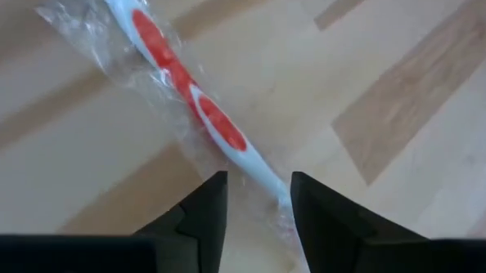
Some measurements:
Determine the left-right offset of the red-and-white toothbrush from the fingertips. Reply in plain English.
Answer:
About 48 mm left, I think.
For alignment with the red-and-white toothbrush, how much vertical motion in the tool frame does the gripper need? Reply in plain English.
Answer:
Jog 59 mm up.
Tell me how much farther the gripper must advance to line up with the red-and-white toothbrush. Reply in plain English.
Answer:
Something like 19 mm.
